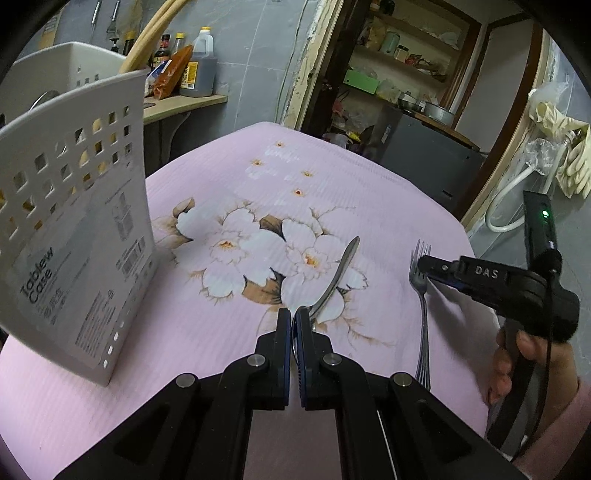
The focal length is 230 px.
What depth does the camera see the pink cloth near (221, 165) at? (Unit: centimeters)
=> 25.1 cm.
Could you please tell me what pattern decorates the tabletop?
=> White flowers with brown leaves
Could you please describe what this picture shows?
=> A black gripper reaches toward a metal utensil on a pink table, with a fork, a white basket and a hand holding a black device nearby, in what looks like a kitchen area.
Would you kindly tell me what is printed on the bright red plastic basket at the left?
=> The basket is white; its label reads "rotary" and "clickwork"-like small text is unclear
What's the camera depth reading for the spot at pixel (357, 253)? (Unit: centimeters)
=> 21.5 cm.
